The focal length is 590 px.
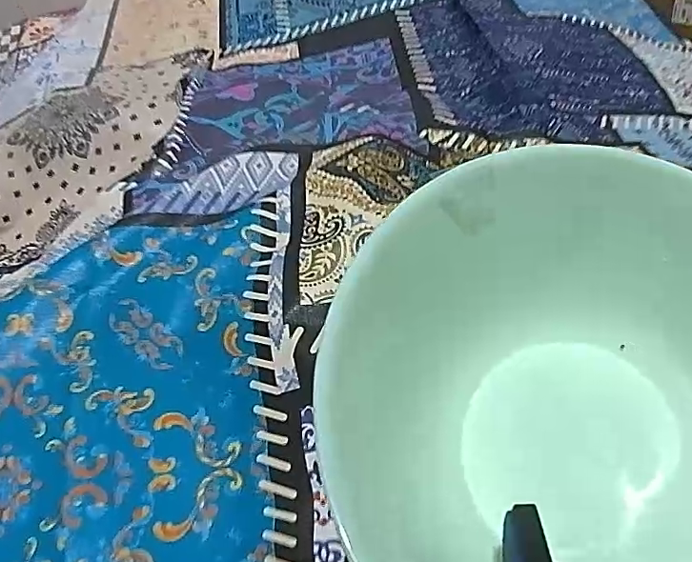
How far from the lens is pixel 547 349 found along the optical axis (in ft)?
0.51

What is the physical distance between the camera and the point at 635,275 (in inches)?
5.94

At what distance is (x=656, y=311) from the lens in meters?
0.15

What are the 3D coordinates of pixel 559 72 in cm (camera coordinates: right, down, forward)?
(15.8, -16.8, 41.7)

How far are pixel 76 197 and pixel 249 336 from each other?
295 millimetres

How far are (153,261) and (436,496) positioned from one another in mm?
194

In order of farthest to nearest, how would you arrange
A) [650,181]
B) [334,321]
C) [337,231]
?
[337,231]
[650,181]
[334,321]

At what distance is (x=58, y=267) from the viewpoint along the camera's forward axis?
0.868 feet

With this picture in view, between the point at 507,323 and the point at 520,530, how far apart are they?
0.06 m

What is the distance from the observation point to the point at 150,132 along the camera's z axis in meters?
0.45

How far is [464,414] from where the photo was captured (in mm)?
145

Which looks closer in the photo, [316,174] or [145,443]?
[145,443]

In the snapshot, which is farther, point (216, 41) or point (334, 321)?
point (216, 41)

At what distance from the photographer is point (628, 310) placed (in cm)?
15.3

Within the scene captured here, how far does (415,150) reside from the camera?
0.32m

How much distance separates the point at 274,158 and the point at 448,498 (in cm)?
22.5

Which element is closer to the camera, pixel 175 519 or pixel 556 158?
pixel 556 158

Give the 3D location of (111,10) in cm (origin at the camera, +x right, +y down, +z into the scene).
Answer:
(-29.6, -33.7, 62.4)

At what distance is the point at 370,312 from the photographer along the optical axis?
0.12 metres

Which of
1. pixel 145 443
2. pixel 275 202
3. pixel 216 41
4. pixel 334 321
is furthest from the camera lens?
pixel 216 41

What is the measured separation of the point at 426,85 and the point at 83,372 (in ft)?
1.09

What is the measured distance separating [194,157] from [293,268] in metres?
0.19

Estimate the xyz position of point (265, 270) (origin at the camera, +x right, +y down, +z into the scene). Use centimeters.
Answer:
(-3.5, -0.5, 25.1)
